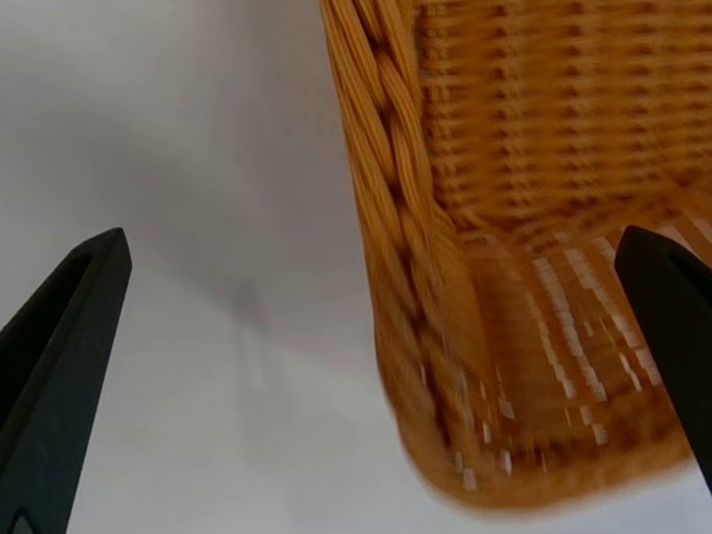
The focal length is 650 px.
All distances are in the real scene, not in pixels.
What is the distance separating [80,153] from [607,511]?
0.260 metres

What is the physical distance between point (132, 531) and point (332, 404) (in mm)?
85

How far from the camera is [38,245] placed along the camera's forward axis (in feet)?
0.598

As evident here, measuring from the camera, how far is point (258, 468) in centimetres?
23.1

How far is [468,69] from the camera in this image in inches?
7.23

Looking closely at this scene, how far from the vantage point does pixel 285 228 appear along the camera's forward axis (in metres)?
0.200

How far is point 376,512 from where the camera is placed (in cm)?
25.4

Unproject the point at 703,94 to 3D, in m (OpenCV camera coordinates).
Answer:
(0.106, -0.053, 0.201)

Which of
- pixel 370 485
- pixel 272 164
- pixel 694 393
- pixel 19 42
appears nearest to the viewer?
pixel 694 393

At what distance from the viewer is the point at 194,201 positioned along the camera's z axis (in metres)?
0.189

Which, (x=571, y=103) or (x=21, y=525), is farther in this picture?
(x=571, y=103)

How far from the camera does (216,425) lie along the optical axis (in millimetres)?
220

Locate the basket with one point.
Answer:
[387,107]

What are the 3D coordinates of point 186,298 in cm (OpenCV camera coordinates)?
(-5.3, 1.0, 20.0)

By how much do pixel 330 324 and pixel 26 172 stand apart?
10.2cm

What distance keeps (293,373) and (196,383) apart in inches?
1.27

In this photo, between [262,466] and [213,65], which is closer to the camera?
[213,65]

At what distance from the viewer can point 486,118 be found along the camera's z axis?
0.627 ft
